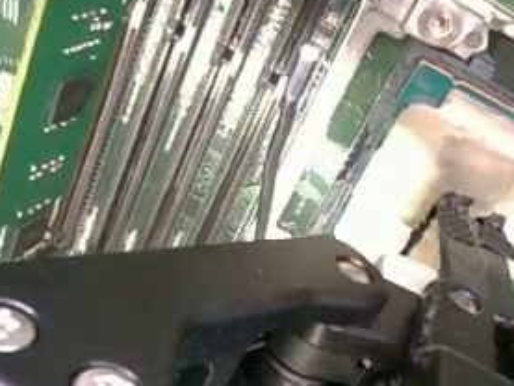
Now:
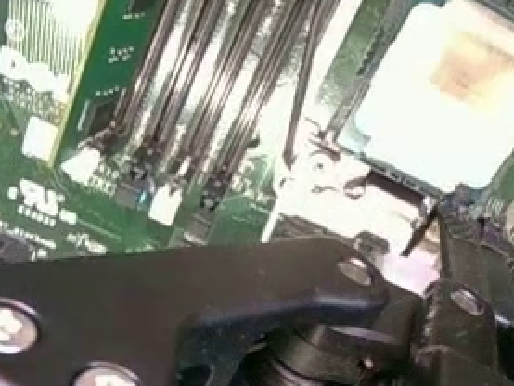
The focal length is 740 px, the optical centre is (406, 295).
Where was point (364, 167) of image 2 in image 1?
hidden
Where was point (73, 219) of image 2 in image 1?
hidden
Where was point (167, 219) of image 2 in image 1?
hidden
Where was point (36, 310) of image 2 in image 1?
on the gripper
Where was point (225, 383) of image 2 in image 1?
on the gripper
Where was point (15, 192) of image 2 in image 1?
out of view
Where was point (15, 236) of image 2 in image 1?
out of view
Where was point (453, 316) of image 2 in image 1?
on the gripper
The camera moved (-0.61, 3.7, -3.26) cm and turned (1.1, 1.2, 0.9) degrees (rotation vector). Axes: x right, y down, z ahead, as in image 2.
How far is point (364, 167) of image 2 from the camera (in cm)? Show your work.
Match in image 1: hidden, so can't triangulate
Estimated depth ~ 21.3 cm
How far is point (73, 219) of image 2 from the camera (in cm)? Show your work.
Match in image 1: hidden, so can't triangulate
Estimated depth ~ 22.5 cm
